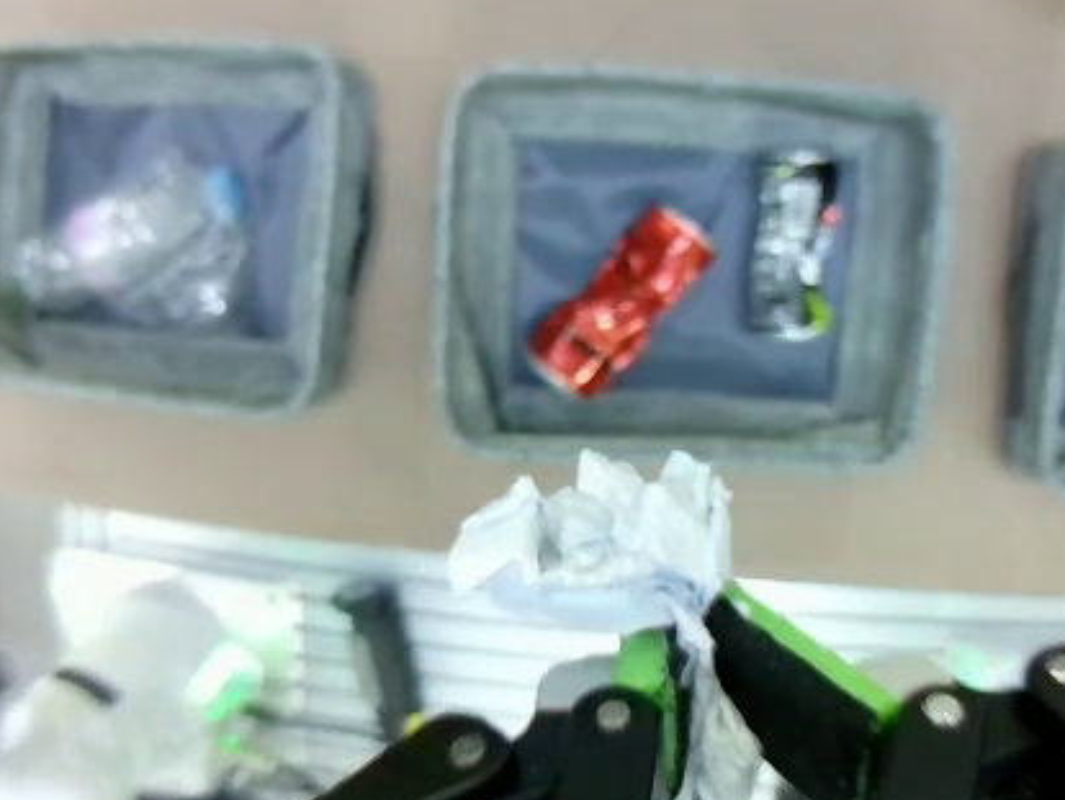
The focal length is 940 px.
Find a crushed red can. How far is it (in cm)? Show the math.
Pixel: (590, 340)
Edges: (551, 380), (695, 226)
Size in pixels = √((695 - 551)² + (380 - 226)²) = 211 px
Physical size ≈ 12.4 cm
Distance from the camera = focal length × physical size / size in pixels = 940 × 12.4 / 211 = 55.2 cm
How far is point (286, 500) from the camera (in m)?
0.613
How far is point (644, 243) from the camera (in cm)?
55.2
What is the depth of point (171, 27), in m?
0.562
